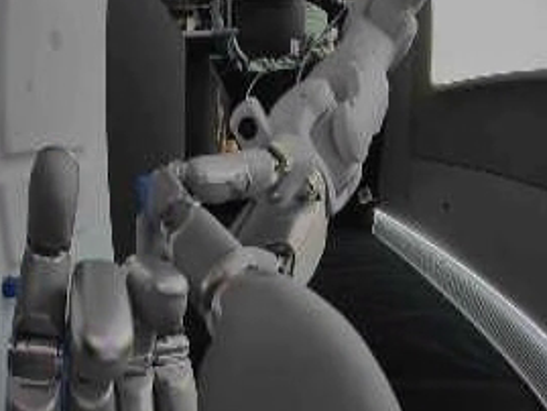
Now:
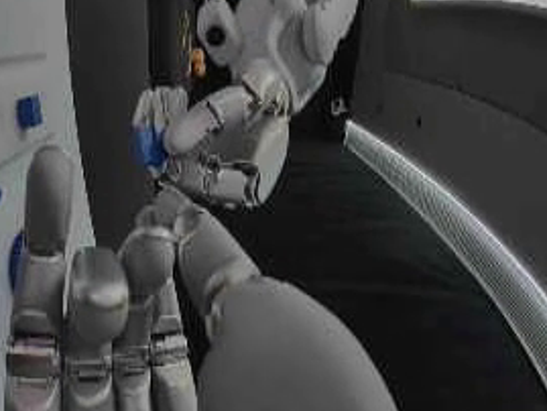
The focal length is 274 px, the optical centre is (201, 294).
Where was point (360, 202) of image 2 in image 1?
[391, 293]
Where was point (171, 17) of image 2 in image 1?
[207, 115]
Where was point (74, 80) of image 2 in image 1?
[110, 175]
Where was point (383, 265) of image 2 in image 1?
[414, 358]
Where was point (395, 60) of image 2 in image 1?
[420, 145]
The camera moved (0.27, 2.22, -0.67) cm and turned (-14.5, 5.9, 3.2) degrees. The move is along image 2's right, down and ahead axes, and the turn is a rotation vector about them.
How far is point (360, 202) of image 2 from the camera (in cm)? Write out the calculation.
In image 1: (391, 293)
Lens distortion: too large to triangulate
Depth ≈ 176.3 cm
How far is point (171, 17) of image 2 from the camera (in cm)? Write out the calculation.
In image 1: (207, 115)
Lens distortion: too large to triangulate
Depth ≈ 109.9 cm
